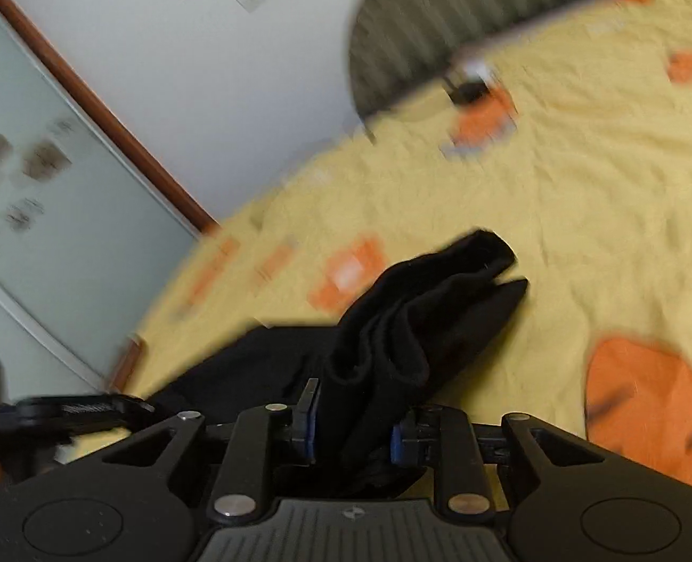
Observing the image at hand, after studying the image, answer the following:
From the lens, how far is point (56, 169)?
1.076m

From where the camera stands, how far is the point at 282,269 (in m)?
0.524

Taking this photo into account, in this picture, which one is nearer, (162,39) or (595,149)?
(595,149)

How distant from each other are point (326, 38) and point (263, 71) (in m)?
0.232

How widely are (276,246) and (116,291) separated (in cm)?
82.9

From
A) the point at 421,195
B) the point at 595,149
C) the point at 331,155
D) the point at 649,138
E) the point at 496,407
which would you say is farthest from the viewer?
the point at 331,155

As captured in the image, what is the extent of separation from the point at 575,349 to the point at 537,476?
0.143 meters

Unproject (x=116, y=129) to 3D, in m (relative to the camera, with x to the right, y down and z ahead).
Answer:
(-0.896, -0.598, 1.287)

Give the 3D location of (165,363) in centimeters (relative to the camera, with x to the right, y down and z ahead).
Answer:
(-29.1, 12.9, 58.4)

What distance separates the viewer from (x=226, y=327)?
1.689ft

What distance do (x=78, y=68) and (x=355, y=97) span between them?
1.141 meters

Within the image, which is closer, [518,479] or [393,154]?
[518,479]

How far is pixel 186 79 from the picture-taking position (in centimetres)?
116.4

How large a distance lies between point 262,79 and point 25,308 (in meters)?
0.992

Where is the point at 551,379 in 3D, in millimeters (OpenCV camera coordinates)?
(103, 48, 175)

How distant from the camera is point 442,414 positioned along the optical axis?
96 mm

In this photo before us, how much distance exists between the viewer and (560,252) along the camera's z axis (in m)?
0.231

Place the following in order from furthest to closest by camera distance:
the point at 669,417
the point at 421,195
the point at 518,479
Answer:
1. the point at 421,195
2. the point at 669,417
3. the point at 518,479

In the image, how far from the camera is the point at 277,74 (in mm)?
1117

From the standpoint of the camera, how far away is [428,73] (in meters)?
1.006

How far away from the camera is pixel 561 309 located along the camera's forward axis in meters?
0.201

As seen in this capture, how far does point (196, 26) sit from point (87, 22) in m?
0.516

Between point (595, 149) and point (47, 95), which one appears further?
point (47, 95)
